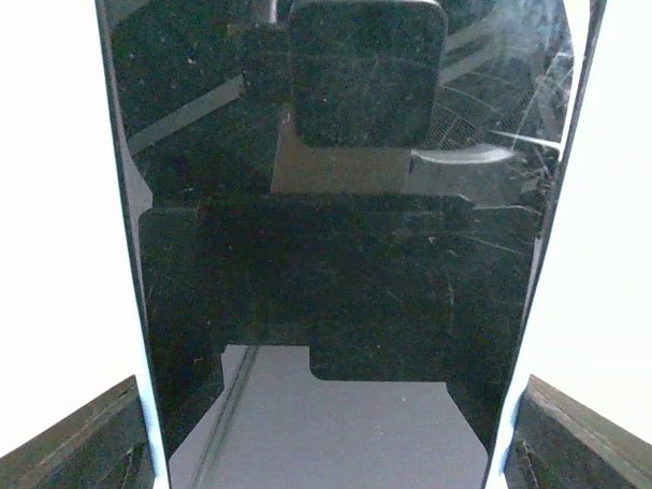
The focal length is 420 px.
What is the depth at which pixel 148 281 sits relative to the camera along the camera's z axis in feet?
0.26

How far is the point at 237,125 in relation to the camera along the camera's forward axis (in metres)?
0.07

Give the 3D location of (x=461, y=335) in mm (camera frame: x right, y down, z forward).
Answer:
(26, 18, 81)

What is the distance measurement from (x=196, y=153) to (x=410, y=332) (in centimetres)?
5.1

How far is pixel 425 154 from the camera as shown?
69 millimetres

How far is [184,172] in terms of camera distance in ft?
0.23

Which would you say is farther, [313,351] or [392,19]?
[313,351]

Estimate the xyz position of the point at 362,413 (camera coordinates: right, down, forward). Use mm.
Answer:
(8, 36, 90)

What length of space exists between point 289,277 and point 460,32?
1.92 inches

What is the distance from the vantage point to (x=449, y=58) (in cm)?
6.4

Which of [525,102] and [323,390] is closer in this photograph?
[525,102]

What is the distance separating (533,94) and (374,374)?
2.29 inches

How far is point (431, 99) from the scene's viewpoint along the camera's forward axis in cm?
6.6

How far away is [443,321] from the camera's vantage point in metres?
0.08

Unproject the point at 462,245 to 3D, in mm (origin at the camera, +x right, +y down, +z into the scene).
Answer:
(24, 0, 74)

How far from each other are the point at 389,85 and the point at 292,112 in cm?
1.6

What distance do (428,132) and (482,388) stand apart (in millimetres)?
53

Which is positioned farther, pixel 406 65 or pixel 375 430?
pixel 375 430

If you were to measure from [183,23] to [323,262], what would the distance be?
0.04 metres

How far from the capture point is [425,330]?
81 millimetres

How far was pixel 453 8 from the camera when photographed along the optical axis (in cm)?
6.1
